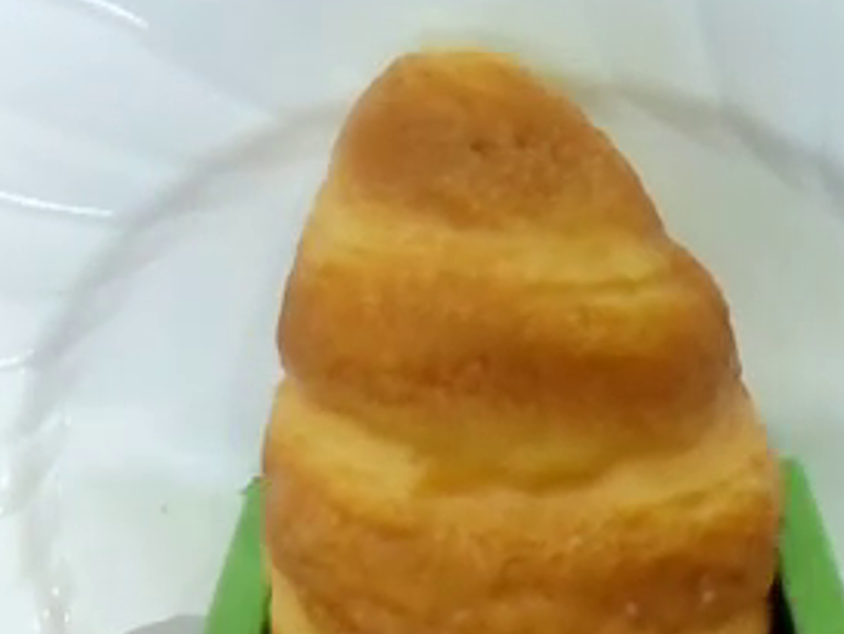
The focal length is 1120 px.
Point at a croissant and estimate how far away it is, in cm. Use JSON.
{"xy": [514, 480], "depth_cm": 10.5}
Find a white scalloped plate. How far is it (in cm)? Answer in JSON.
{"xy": [35, 230], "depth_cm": 13.2}
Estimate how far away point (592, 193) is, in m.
0.107
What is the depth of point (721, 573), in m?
0.110
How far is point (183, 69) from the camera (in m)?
0.124
